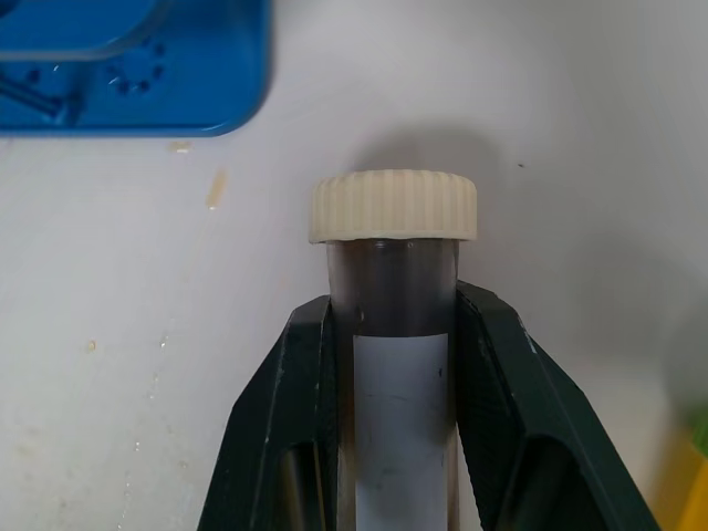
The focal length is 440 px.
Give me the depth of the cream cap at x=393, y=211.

76 mm

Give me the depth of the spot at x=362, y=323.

80 mm

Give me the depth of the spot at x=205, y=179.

111 mm

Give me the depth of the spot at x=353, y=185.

78 mm

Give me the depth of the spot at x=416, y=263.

78 mm

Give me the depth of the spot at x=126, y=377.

117 mm

